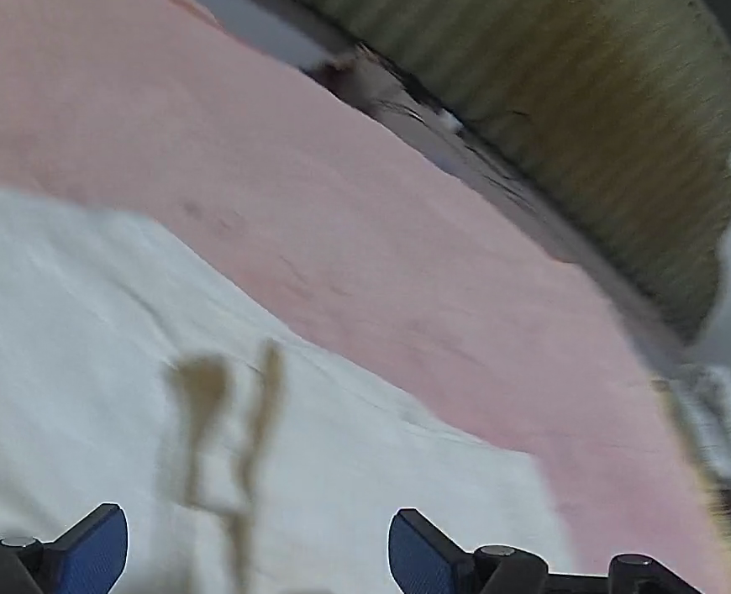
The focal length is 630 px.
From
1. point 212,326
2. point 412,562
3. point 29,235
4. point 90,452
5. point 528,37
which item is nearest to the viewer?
point 412,562

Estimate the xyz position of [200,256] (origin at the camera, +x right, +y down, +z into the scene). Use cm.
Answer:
(-10.1, -2.6, 38.0)

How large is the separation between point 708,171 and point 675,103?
0.354 meters

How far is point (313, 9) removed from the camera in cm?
153.4

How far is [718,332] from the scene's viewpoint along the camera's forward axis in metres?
2.678

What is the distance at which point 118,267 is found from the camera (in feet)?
0.972

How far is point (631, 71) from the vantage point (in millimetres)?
1799

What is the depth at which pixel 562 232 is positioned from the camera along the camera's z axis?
78.10 inches

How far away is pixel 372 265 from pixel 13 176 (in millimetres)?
311

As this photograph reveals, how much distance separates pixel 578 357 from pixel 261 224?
0.548 m

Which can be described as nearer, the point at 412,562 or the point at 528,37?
the point at 412,562

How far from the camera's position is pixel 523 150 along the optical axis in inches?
75.40

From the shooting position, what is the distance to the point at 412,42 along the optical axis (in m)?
1.624

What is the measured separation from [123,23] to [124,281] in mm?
383

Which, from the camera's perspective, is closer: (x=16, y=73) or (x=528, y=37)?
(x=16, y=73)

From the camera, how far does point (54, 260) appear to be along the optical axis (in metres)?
0.264

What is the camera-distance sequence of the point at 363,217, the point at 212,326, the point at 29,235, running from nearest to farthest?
the point at 29,235, the point at 212,326, the point at 363,217

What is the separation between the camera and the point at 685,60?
1.800 m

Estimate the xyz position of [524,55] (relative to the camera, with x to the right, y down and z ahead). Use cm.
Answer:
(48.1, -70.6, 171.2)

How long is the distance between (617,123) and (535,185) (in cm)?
35.8

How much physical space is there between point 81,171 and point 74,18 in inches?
9.10

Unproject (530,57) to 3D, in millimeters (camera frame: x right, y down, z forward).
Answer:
(499, -704, 1717)
